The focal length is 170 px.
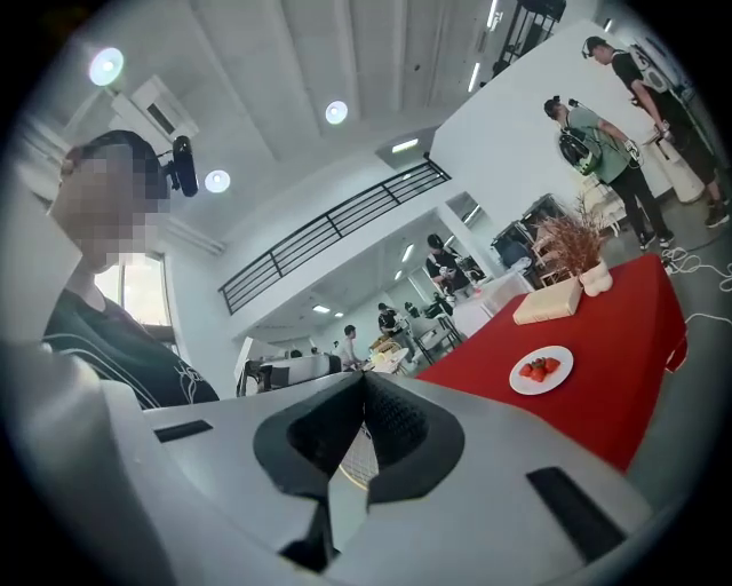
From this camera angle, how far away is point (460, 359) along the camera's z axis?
0.597m

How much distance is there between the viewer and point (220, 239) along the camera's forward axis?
3.638 meters

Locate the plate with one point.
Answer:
(524, 383)

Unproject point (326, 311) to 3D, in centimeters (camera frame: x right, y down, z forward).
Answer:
(-120.1, 67.3, 511.7)

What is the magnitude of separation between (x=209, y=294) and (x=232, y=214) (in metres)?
2.070

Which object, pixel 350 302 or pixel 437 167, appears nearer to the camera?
pixel 437 167

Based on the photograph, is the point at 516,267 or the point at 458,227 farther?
the point at 458,227

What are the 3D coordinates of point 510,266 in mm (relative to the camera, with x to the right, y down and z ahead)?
(2158, -352, 2133)

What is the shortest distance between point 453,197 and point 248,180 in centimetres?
478.9

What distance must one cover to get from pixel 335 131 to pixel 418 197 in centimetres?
293.6

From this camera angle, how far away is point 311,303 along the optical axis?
4526 mm

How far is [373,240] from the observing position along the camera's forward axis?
10.751 feet

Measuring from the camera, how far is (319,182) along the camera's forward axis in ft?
12.245

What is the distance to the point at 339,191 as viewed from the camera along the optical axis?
12.040ft

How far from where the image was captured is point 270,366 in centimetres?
17.6

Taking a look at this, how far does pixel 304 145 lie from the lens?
3510 millimetres

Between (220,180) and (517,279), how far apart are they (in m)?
4.923

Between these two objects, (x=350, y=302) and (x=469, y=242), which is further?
(x=350, y=302)
